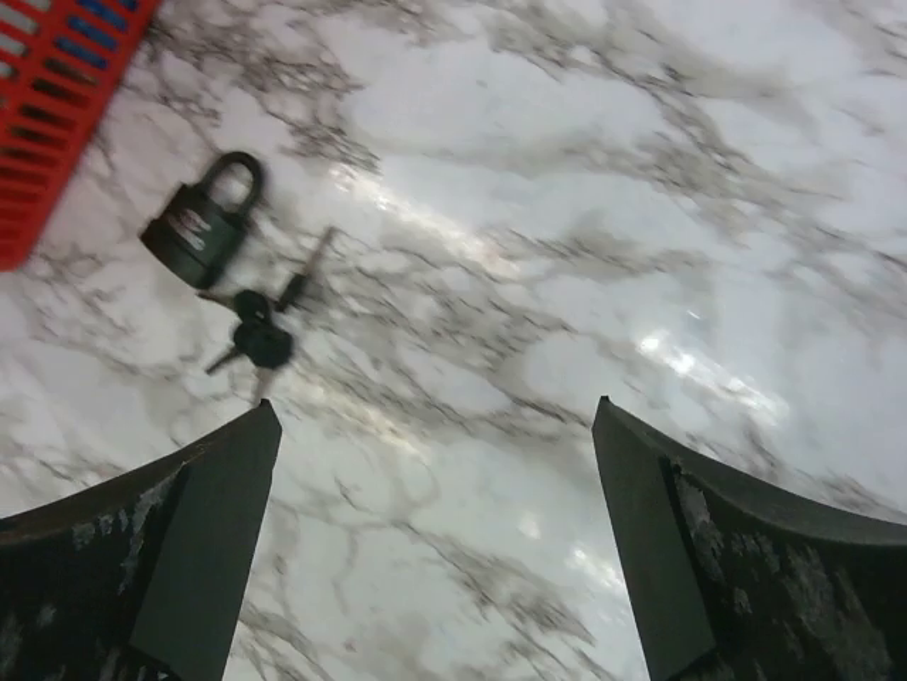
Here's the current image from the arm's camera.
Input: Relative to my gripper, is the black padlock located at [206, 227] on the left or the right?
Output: left
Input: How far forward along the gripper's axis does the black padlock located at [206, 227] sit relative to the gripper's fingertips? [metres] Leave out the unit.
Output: 0.200
